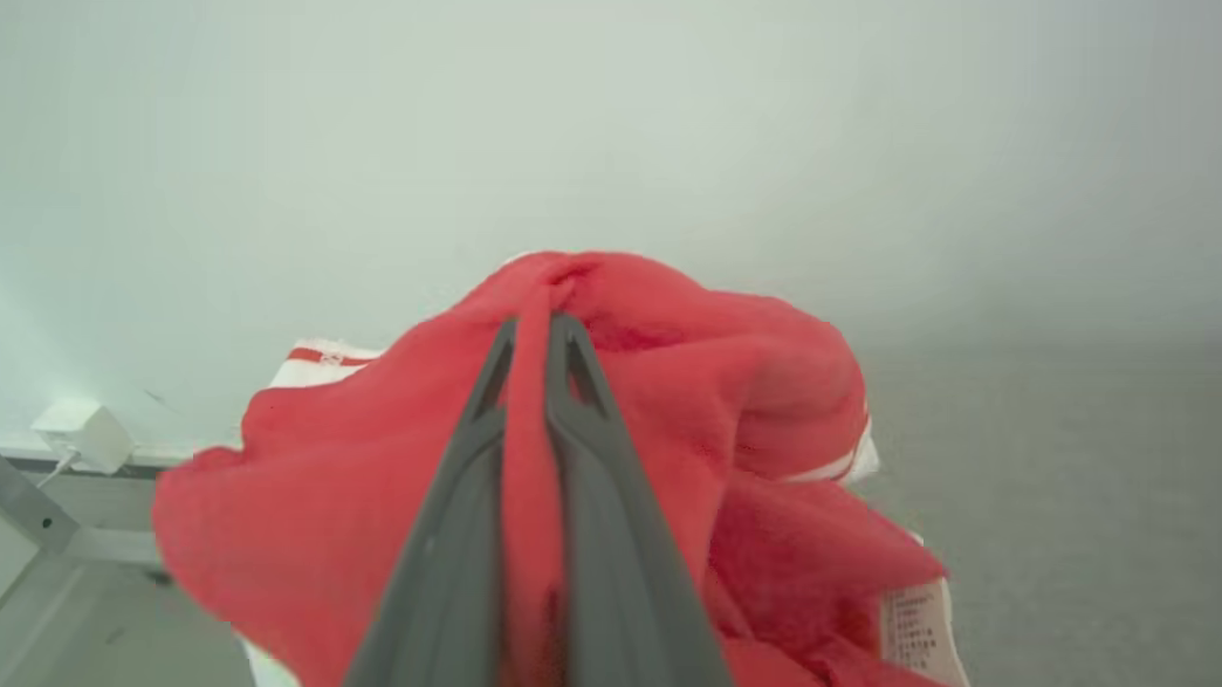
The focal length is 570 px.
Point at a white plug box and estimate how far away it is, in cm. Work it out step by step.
Position in the image: (83, 435)
Endpoints: (54, 405), (118, 468)
Apparent span = √((118 - 54)² + (468 - 405)²) = 90 px
Actual span ≈ 11.6 cm
Depth = focal length · actual span / apparent span = 570 · 11.6 / 90 = 73.5 cm
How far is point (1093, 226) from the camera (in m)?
0.397
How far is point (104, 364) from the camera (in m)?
0.651
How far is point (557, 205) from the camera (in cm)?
45.9
